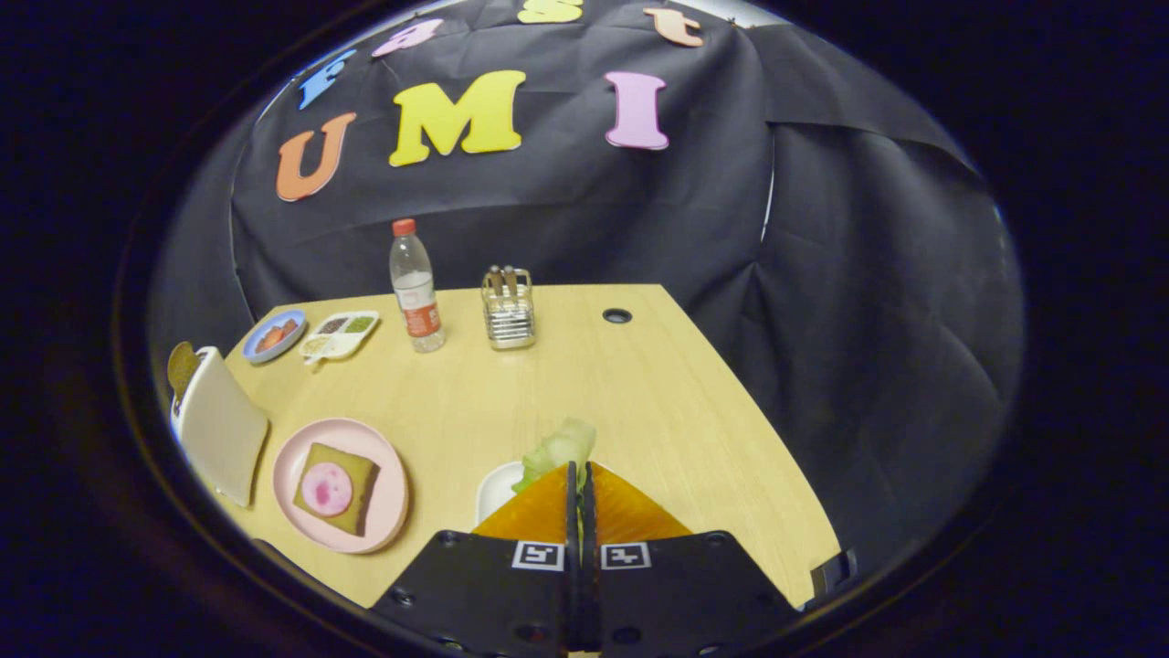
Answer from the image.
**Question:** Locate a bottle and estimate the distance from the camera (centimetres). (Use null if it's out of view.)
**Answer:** (415, 292), 36.6 centimeters

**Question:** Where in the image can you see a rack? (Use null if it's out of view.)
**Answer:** (509, 311)

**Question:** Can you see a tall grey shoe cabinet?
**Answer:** No.

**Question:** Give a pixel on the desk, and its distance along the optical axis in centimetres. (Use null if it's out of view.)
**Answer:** (639, 402), 36.0 centimeters

